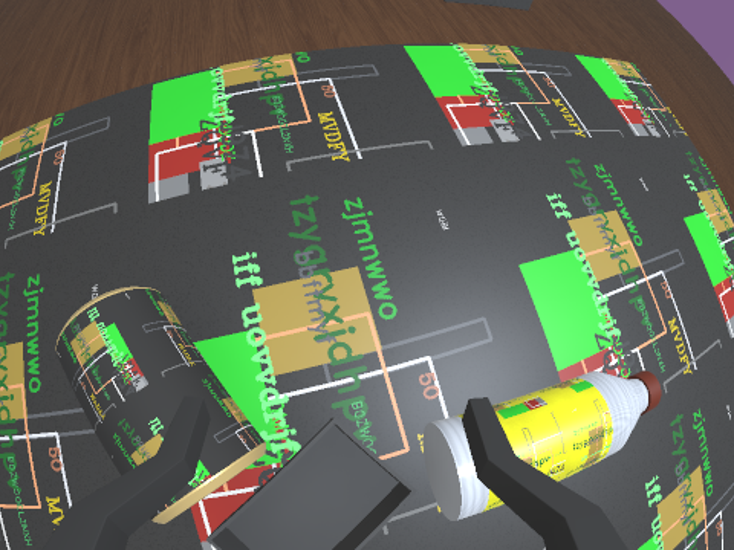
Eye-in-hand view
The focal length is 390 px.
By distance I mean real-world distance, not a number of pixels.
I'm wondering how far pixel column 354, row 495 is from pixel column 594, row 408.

14.8 centimetres.

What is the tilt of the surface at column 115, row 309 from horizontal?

28 degrees.

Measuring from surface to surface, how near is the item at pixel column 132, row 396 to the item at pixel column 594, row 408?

8.8 centimetres.

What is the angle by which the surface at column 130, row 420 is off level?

5 degrees.

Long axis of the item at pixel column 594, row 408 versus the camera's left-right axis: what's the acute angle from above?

12 degrees.

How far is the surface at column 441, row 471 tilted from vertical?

0 degrees.

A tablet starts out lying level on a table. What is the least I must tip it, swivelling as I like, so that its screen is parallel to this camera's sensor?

23 degrees.

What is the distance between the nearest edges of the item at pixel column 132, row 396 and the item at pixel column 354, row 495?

1.2 centimetres.

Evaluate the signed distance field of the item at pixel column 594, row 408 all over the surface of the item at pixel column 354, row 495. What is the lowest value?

1.6 centimetres.

